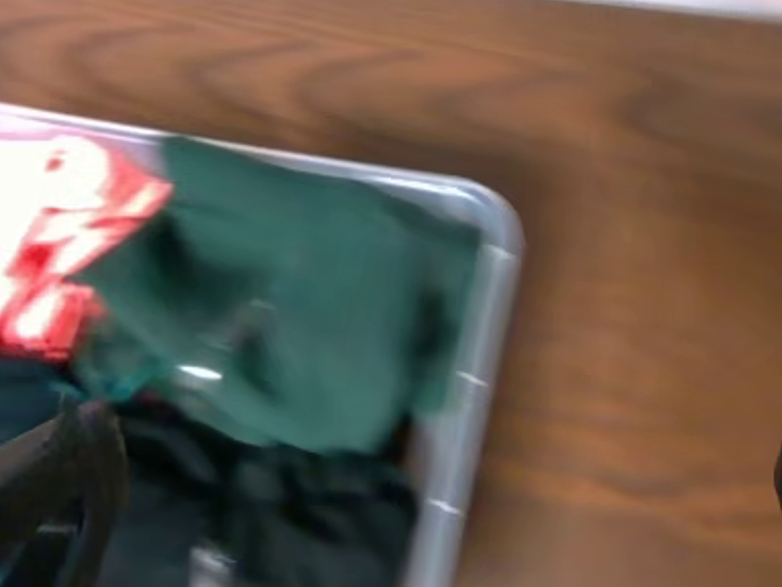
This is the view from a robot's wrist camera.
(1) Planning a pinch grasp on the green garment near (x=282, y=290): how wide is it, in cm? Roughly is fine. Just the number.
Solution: 17
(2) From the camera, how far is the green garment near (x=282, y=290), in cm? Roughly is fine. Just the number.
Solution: 30
